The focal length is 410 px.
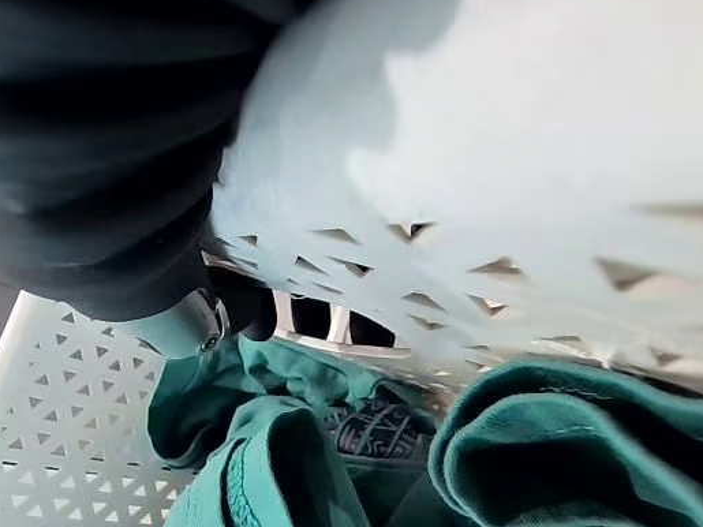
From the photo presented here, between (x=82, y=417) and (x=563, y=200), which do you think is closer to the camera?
(x=563, y=200)

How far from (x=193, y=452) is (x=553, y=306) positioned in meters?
0.214

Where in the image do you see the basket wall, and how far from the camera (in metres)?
(545, 142), 0.044 metres

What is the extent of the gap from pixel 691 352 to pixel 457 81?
0.054 metres

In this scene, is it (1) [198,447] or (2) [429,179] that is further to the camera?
(1) [198,447]

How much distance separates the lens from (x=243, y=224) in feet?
0.290

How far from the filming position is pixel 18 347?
0.184 metres

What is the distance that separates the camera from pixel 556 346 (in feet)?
0.254

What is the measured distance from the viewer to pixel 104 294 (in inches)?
3.11

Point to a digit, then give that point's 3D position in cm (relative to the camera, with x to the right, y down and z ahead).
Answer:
(183, 326), at (-4.2, 1.6, 10.5)

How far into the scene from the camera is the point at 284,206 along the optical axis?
0.076 meters

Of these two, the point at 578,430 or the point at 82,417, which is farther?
the point at 82,417

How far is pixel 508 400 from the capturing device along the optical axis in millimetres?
79

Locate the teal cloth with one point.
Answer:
(341, 512)

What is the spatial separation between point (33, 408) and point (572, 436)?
0.222 m

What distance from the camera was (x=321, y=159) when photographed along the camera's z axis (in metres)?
0.063

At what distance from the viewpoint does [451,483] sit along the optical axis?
0.090 metres

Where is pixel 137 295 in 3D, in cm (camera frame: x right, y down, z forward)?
(-4.3, 0.7, 8.4)

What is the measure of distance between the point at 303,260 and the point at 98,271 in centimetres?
3.9

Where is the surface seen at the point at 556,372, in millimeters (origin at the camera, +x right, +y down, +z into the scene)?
(39, 21, 78)
